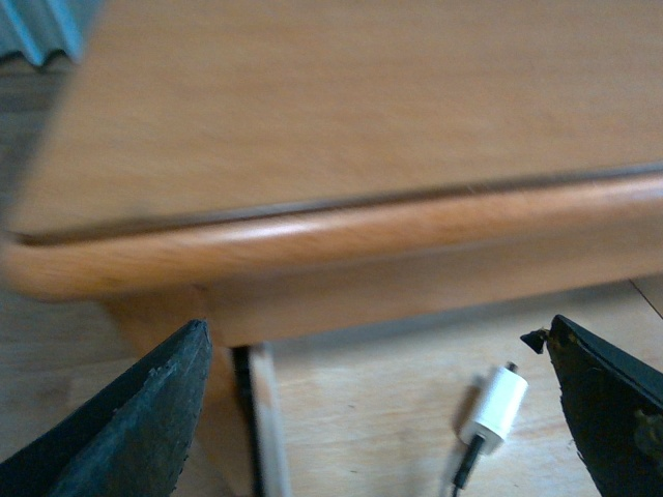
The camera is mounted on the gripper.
Distance of the spot at pixel <524, 470> from the lens? 27.6 cm
Work out whether the spot at pixel <430, 29> or the spot at pixel <426, 124> is the more distant one. the spot at pixel <430, 29>
I'm wondering how far the spot at pixel <524, 470> is from the spot at pixel <310, 410>. 15.0 cm
